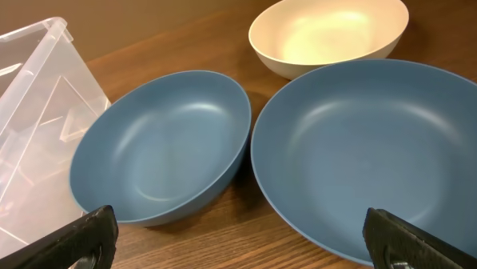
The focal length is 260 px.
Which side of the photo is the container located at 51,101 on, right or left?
left
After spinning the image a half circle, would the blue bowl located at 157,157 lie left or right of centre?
right
